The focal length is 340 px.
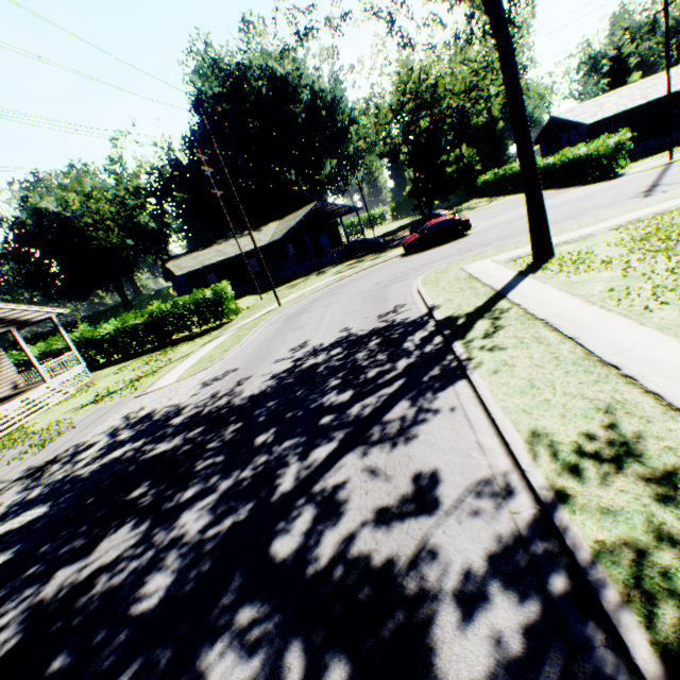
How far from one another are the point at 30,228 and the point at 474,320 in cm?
7168

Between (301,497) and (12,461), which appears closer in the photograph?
(301,497)

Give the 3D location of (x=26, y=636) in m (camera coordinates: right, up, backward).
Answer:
(-4.33, -4.10, -4.69)

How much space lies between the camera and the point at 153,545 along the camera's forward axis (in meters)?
5.52

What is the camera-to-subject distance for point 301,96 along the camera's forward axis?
49.3 m

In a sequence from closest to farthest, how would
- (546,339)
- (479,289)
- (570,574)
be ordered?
(570,574) → (546,339) → (479,289)

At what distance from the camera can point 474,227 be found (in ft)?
84.7

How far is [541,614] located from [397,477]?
2.31 m

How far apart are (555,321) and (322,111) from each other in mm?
56721

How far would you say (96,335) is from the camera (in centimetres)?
2645

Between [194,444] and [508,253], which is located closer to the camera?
[194,444]

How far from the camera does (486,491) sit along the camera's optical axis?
4.38 m

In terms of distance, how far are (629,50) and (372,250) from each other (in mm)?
59985

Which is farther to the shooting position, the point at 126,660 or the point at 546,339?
the point at 546,339

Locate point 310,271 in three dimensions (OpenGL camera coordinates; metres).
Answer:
(-3.23, 7.56, -37.53)

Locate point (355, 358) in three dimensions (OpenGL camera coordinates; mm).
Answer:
(453, -547, -10008)

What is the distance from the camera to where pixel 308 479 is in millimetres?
5738

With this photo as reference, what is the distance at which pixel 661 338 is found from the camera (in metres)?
5.87

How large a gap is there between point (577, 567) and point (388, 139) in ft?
152

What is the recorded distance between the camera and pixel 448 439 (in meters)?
5.51

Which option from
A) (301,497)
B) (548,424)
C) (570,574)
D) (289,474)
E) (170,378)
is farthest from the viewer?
(170,378)

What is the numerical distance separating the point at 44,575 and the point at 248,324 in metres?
15.6

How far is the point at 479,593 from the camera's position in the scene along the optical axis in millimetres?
3342
